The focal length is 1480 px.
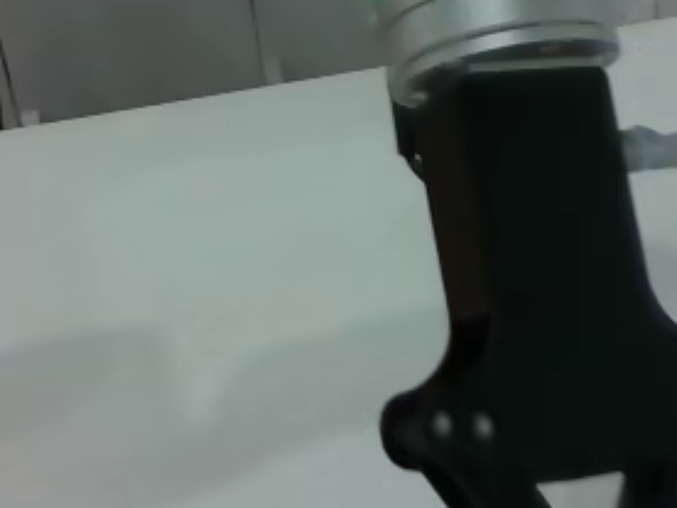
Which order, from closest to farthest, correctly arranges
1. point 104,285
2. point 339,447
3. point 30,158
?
point 339,447 → point 104,285 → point 30,158

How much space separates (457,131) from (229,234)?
28.9 centimetres

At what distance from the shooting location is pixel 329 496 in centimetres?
47.4

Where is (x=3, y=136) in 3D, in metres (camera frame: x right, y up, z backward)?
(-0.160, 0.056, -0.714)

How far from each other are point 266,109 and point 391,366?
0.736 feet

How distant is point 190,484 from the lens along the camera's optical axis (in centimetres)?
48.5

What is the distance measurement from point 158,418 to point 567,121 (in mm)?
227

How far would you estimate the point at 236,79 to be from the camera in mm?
2123

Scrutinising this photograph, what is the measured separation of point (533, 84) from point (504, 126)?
0.041 feet

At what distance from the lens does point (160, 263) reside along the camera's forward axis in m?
0.60

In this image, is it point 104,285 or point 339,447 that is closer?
point 339,447

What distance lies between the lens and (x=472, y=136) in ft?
1.11

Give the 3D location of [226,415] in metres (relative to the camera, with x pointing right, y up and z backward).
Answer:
(-0.039, -0.056, -0.515)

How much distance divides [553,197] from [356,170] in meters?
0.32

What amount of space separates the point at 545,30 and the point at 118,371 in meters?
0.26

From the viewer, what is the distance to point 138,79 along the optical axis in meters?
2.11

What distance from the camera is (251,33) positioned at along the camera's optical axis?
2086 millimetres

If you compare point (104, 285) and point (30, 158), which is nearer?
point (104, 285)

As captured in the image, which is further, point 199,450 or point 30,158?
point 30,158

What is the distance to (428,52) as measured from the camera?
343 mm

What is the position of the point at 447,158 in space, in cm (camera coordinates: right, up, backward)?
(2.6, 2.2, -34.7)

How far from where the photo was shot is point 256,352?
0.55m

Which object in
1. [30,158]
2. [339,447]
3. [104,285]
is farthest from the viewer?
[30,158]
